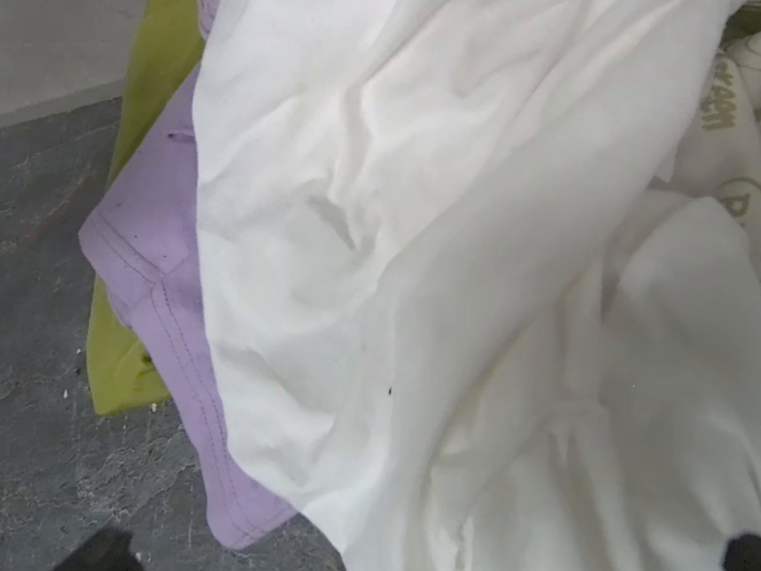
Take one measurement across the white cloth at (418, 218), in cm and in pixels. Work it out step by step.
Actual size ≈ 18.1 cm
Edges: (199, 220), (730, 216)
Size in pixels = √((730 − 199)² + (220 − 216)²) = 531 px
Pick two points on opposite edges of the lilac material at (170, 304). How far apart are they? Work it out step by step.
Actual size ≈ 17.9 cm
Edges: (136, 150), (224, 544)
Size in pixels = √((224 − 136)² + (544 − 150)²) = 404 px
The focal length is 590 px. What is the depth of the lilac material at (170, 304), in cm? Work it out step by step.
Depth = focal length × actual size ÷ size in pixels = 590 × 17.9 ÷ 404 = 26.1 cm
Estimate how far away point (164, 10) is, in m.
0.327
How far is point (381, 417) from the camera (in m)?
0.178
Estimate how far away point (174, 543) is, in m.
0.281
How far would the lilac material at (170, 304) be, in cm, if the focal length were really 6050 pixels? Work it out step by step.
Depth = focal length × actual size ÷ size in pixels = 6050 × 17.9 ÷ 404 = 268.1 cm
